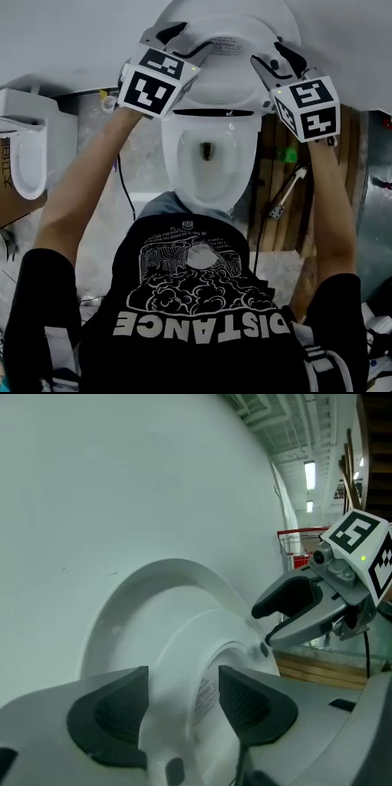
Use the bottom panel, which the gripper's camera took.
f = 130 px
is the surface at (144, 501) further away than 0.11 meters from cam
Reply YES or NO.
YES.

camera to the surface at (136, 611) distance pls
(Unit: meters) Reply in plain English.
Seen from the camera, the surface at (136, 611) lies at a depth of 0.163 meters.

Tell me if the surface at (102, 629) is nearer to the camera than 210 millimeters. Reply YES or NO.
YES.

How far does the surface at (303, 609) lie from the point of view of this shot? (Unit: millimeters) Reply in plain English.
The surface at (303, 609) appears at a camera distance of 136 millimeters.

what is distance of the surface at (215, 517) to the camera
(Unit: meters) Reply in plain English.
Along the camera's viewing axis, the surface at (215, 517) is 0.364 meters out.

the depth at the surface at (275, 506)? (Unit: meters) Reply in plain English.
The surface at (275, 506) appears at a camera distance of 1.137 meters.

